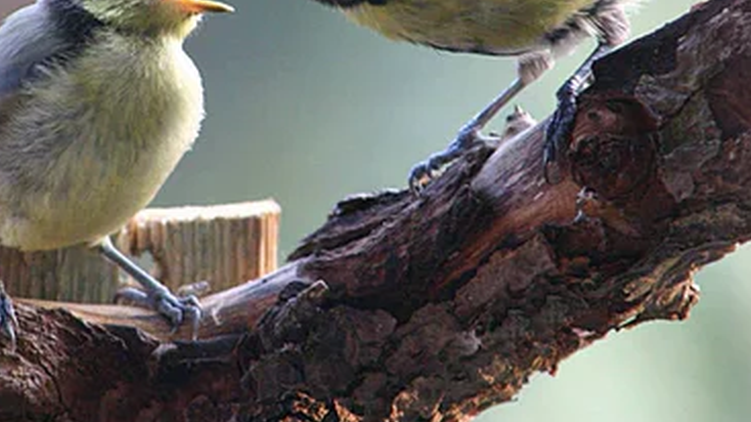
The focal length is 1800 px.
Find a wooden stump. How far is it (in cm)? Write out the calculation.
Position in the image: (166, 250)
Edge pixels: (3, 281), (277, 232)
Span in the image = √((277 − 3)² + (281 − 232)²) = 278 px
Real span ≈ 5.1 cm
Depth = focal length × real span / span in the image = 1800 × 5.1 / 278 = 33.0 cm
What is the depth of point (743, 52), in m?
0.250
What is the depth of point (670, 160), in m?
0.255
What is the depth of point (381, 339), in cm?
28.6
